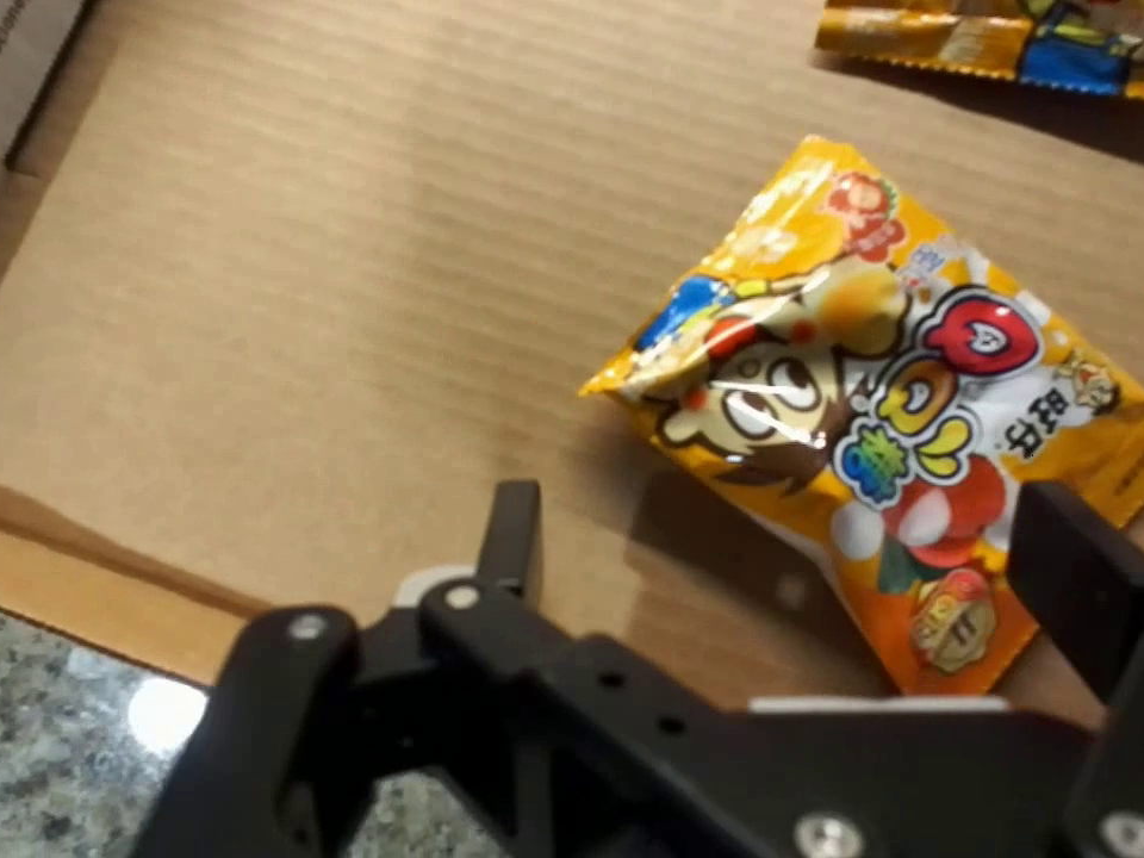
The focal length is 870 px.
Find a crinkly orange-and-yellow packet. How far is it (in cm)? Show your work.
Position in the image: (887, 392)
Opposite edges: (784, 540), (1017, 282)
Size in pixels = √((1017 − 784)² + (540 − 282)²) = 348 px
Real size ≈ 7.4 cm
Distance from the camera = focal length × real size / size in pixels = 870 × 7.4 / 348 = 18.5 cm
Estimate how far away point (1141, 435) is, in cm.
18.9
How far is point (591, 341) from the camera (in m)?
0.210
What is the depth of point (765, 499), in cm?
17.9
